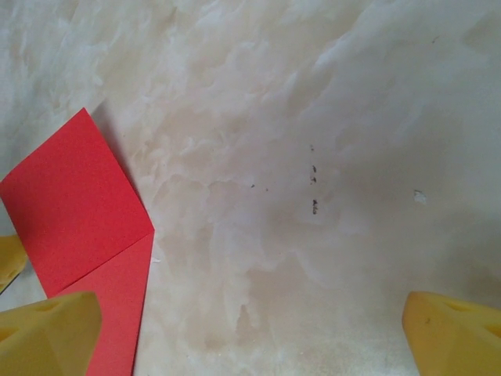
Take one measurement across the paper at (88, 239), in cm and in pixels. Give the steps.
Physical size ≈ 15.0 cm
Edge pixels: (41, 145), (137, 334)
Size in the image = √((137 − 41)² + (334 − 145)²) = 212 px
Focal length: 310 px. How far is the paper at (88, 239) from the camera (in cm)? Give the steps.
Distance from the camera = focal length × physical size ÷ size in the image = 310 × 15.0 ÷ 212 = 21.9 cm
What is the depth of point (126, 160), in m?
0.211
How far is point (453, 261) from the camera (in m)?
0.103
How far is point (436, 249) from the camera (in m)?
0.106
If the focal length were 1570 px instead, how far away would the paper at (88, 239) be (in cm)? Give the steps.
Distance from the camera = focal length × physical size ÷ size in the image = 1570 × 15.0 ÷ 212 = 111.1 cm
